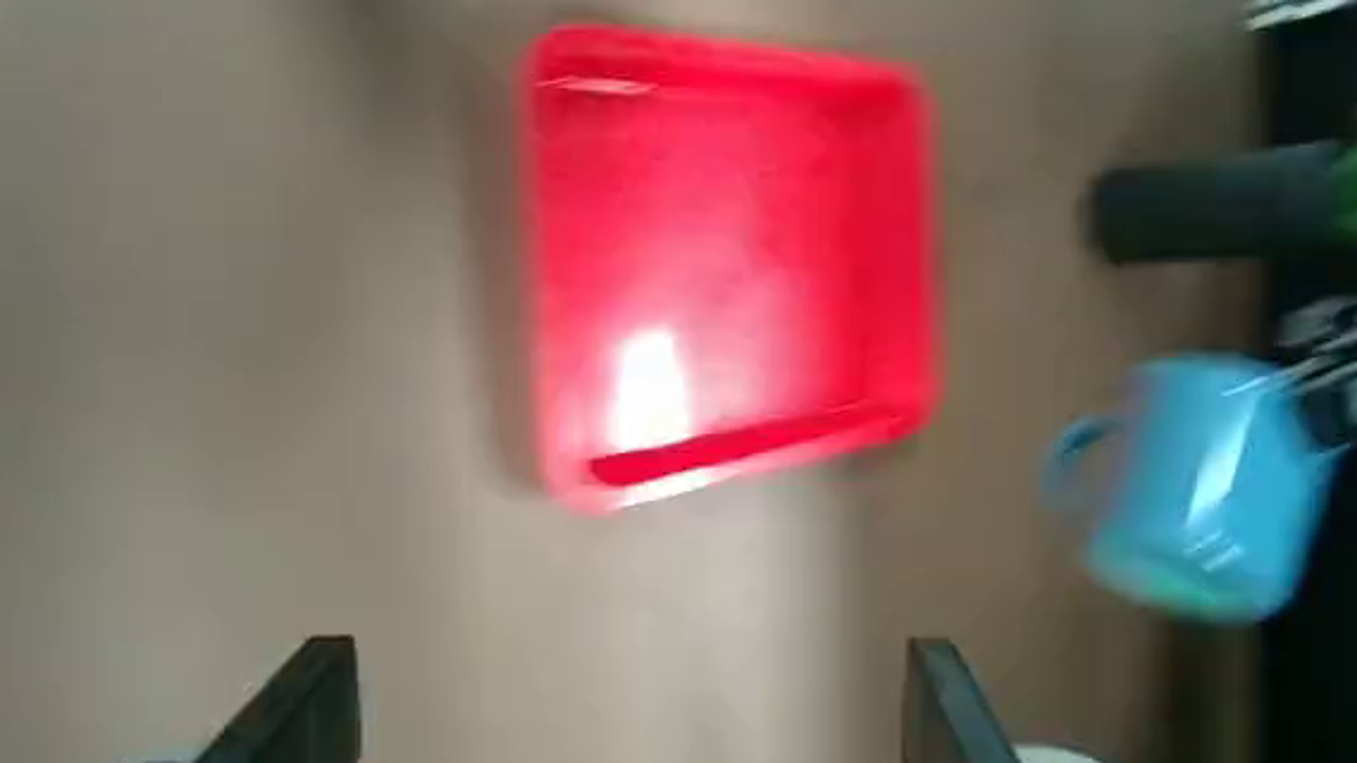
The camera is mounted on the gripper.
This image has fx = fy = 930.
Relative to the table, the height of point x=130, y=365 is 0 inches.
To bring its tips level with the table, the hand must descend 13 inches.
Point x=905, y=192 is 2 inches above the table.
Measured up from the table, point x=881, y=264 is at 1 inch.
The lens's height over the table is 18 inches.
